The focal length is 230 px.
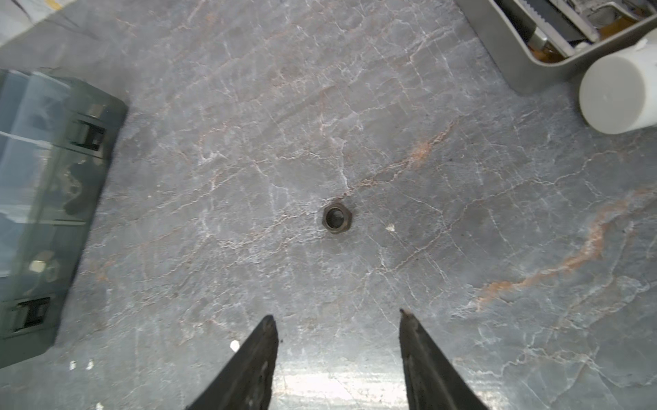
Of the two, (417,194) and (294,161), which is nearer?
(417,194)

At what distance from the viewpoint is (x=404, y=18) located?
0.197m

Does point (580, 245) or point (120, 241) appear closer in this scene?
point (580, 245)

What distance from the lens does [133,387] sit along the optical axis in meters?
0.227

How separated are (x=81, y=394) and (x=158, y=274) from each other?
150 mm

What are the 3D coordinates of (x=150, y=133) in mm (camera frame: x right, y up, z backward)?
(-219, 70, -272)

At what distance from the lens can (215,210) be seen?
0.747 feet

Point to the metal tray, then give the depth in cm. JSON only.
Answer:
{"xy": [515, 53], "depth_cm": 14.7}

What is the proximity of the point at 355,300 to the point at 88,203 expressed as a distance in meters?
0.329

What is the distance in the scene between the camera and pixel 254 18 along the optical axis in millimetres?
250

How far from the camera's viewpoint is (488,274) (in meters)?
0.153

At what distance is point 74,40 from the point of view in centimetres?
35.8

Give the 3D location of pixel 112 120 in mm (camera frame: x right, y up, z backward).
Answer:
(-269, 86, -278)

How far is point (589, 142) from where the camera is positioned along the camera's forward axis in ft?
0.480

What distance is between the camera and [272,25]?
0.788 feet

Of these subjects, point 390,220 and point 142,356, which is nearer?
point 390,220

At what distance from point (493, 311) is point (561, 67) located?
14.4 cm

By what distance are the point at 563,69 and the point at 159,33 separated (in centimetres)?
41.3

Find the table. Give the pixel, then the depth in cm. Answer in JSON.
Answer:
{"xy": [462, 248], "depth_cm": 15.9}
